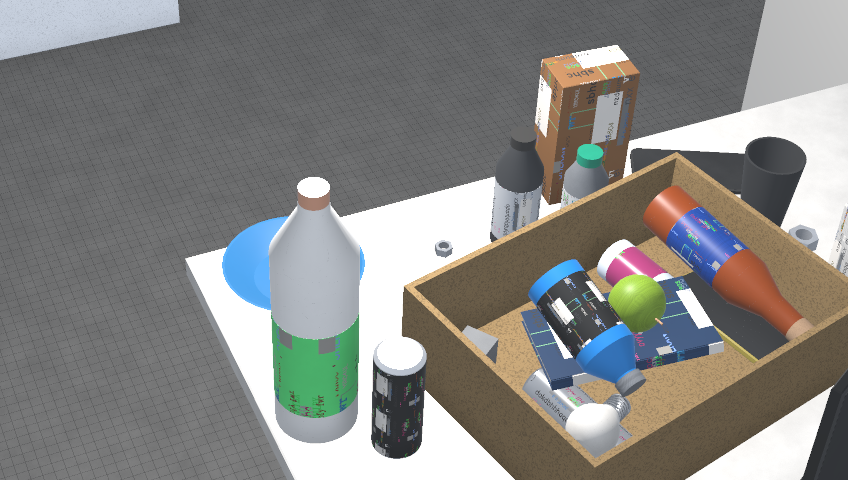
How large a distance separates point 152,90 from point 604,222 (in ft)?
5.229

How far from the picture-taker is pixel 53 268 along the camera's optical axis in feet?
8.840

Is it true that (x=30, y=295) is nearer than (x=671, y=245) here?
No

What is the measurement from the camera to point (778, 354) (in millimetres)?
1523

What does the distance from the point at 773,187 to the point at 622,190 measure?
189mm

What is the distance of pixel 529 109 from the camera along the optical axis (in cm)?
310.6

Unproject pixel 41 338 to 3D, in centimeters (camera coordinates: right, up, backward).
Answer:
(-65.3, -16.8, -256.4)

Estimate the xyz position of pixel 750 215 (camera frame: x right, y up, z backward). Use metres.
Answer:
(0.367, 0.028, -1.691)

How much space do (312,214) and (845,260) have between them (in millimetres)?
624

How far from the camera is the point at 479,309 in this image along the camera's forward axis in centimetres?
167.8

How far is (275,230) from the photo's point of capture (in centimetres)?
178.9

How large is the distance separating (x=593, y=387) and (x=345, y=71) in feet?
5.462

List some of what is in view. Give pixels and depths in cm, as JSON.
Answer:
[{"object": "bottle", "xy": [721, 259], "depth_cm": 164.6}]

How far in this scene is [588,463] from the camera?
1.410m

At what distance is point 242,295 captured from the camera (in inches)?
66.72

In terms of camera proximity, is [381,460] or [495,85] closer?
[381,460]

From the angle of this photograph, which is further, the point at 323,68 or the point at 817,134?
the point at 323,68

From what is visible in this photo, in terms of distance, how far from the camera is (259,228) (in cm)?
178.3
